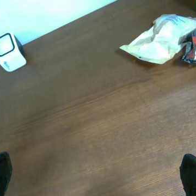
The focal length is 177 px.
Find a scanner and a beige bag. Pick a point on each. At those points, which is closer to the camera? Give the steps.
Scanner: at (10, 53), depth ≈ 65.0 cm
Beige bag: at (162, 40), depth ≈ 50.9 cm
Compare the depths: 50.9 < 65.0
Closer to the camera: beige bag
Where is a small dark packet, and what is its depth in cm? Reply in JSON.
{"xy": [195, 51], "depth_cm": 46.3}
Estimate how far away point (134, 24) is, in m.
0.622
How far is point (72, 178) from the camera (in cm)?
41.6
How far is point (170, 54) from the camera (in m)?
0.475
